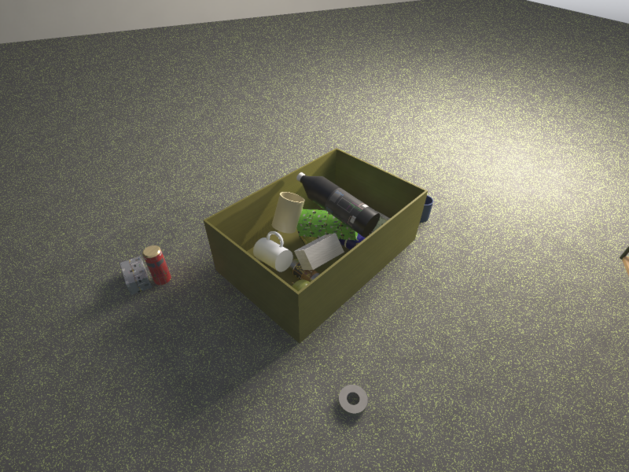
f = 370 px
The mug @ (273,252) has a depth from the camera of 112.8 cm.
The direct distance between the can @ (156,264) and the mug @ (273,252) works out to 35.7 cm.
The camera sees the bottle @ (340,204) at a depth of 115.1 cm.
